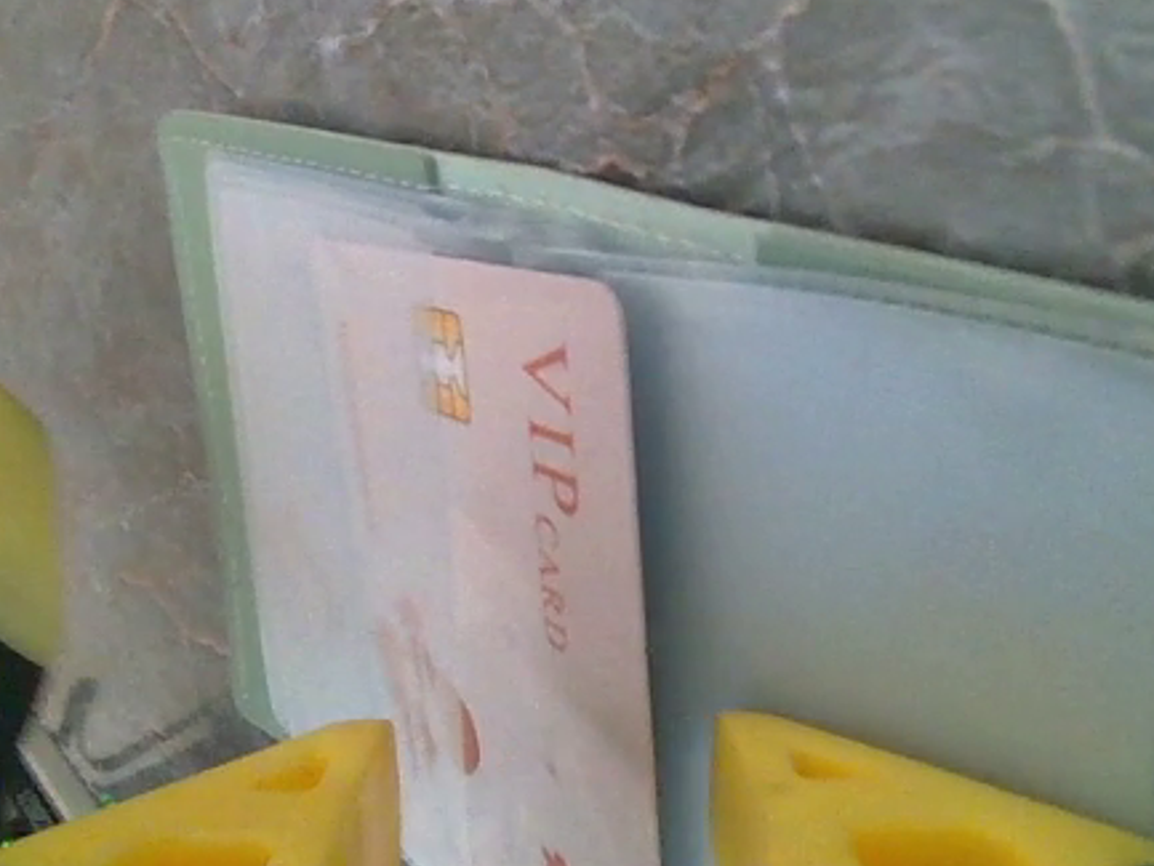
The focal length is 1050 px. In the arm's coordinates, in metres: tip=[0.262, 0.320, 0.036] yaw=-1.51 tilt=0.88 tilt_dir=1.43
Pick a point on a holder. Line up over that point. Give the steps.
Holder: at (939, 512)
Going straight down, the gripper lands at: (646, 710)
Offset right in the picture ≈ 0.024 m
Offset up in the picture ≈ 0.029 m
Picture right, in the arm's axes = (cos(yaw), sin(yaw)) = (cos(-1.51), sin(-1.51)) = (0.061, -0.998)
Picture up, in the arm's axes = (-sin(yaw), cos(yaw)) = (0.998, 0.061)
Move = offset right × picture right + offset up × picture up = 0.024 × (0.061, -0.998) + 0.029 × (0.998, 0.061) = (0.030, -0.022) m
New position = tip + move = (0.262, 0.320) + (0.030, -0.022) = (0.292, 0.298) m
Length of the move = √(0.030² + (-0.022)²) = 0.037 m
Lined up to begin with (within 0.02 m)? 0.037 ≥ 0.02, so no
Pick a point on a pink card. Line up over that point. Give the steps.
Pink card: at (499, 539)
Going straight down, the gripper lands at: (646, 710)
Offset right in the picture ≈ -0.022 m
Offset up in the picture ≈ 0.010 m
Picture right, in the arm's axes = (cos(yaw), sin(yaw)) = (cos(-1.51), sin(-1.51)) = (0.061, -0.998)
Picture up, in the arm's axes = (-sin(yaw), cos(yaw)) = (0.998, 0.061)
Move = offset right × picture right + offset up × picture up = -0.022 × (0.061, -0.998) + 0.010 × (0.998, 0.061) = (0.009, 0.023) m
New position = tip + move = (0.262, 0.320) + (0.009, 0.023) = (0.271, 0.343) m
Length of the move = √(0.009² + 0.023²) = 0.025 m
Lined up to begin with (within 0.02 m)? 0.025 ≥ 0.02, so no
